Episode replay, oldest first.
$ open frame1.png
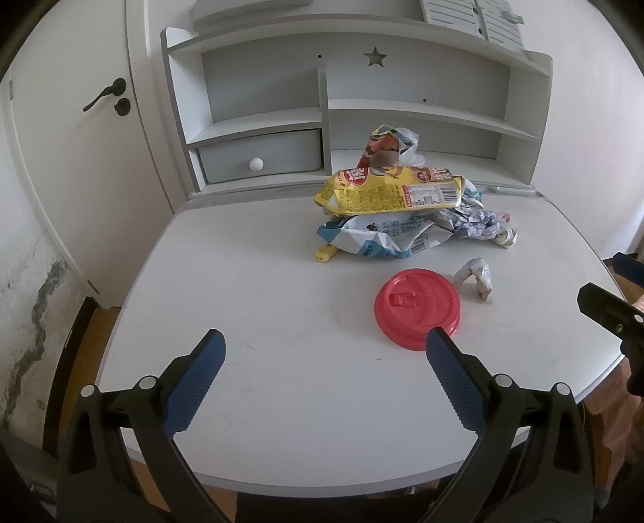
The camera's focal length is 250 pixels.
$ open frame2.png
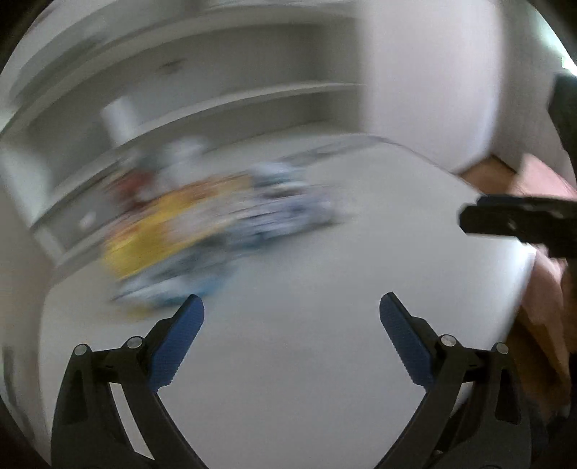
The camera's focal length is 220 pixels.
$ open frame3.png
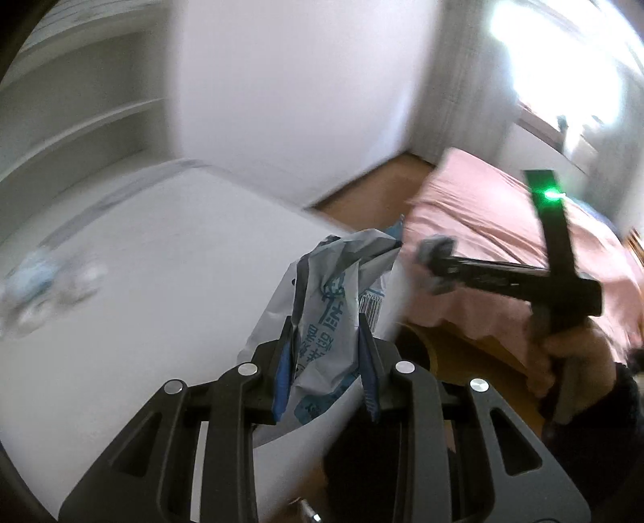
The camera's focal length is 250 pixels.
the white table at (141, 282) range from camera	18.6 centimetres.
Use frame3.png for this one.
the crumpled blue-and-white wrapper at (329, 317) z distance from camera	10.5 centimetres.
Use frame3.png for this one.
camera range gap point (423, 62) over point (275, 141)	77.9 centimetres.
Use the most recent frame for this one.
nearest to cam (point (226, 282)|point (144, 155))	Point (226, 282).
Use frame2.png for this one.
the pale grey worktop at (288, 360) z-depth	15.4 centimetres.
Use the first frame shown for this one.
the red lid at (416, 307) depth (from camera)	20.4 centimetres.
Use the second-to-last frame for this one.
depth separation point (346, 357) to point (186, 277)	2.9 centimetres.
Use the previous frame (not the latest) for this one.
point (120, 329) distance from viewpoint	17.2 centimetres.
